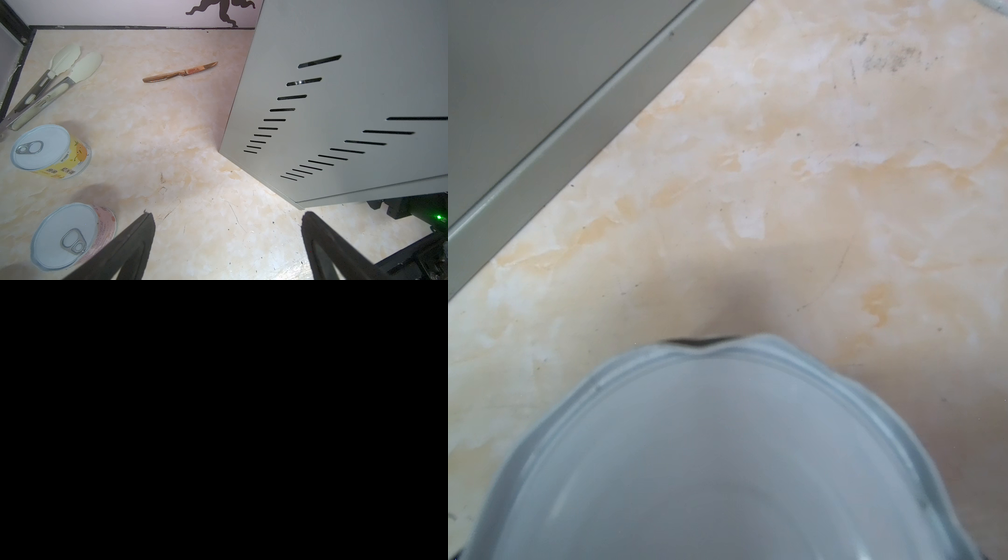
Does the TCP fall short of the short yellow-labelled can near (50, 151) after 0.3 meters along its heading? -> No.
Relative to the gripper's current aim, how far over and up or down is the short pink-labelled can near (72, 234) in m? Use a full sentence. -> In the wrist camera view, aligning the jaws with the short pink-labelled can near (72, 234) takes a move of 0.205 meters to the left and 0.121 meters down.
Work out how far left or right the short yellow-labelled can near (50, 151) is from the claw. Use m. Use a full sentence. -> Centering the tool tip on the short yellow-labelled can near (50, 151) calls for a sideways translation of 0.278 meters to the left.
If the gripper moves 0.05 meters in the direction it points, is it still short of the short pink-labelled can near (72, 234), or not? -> Yes.
